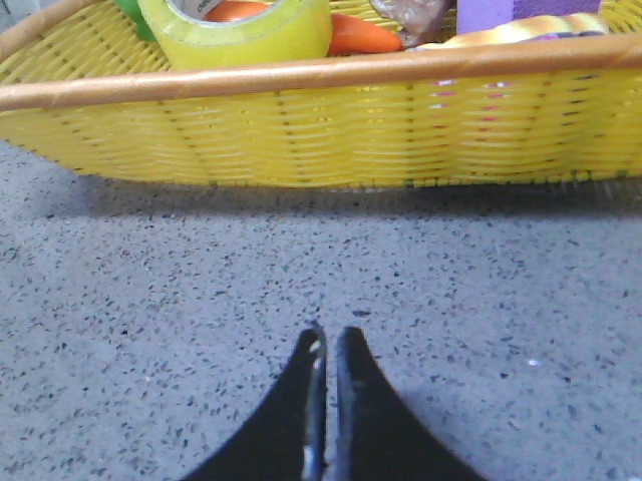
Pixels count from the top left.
the orange carrot at (366, 34) camera distance = 13.0 in
viewer distance to the spot at pixel (339, 199) = 9.0 in
which nearer the spot at pixel (584, 333) or the spot at pixel (19, 142) = The spot at pixel (584, 333)
the spot at pixel (246, 82) depth = 6.4 in
